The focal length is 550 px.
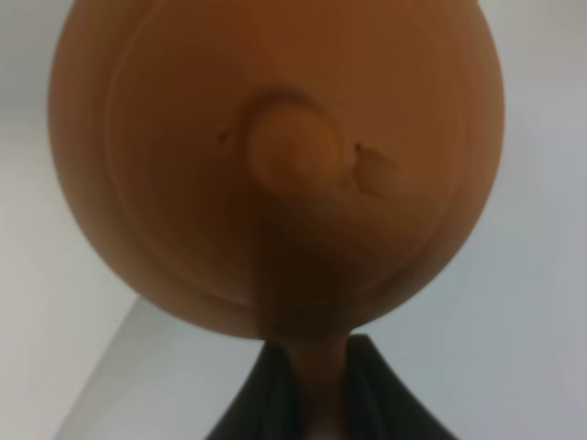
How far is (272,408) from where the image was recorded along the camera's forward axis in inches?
3.45

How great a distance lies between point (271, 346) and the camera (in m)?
0.11

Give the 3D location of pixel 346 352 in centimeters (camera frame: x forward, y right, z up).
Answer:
(10.6, 1.0, -2.5)

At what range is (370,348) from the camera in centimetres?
10.6

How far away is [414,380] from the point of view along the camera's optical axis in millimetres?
279

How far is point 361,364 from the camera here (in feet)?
0.33

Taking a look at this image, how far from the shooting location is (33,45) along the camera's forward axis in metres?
0.17

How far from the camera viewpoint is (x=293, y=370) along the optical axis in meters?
0.10

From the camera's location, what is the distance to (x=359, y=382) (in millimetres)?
95

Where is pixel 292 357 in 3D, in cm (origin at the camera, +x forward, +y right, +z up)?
(10.5, 0.0, -2.5)

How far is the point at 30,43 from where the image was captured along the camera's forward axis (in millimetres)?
173
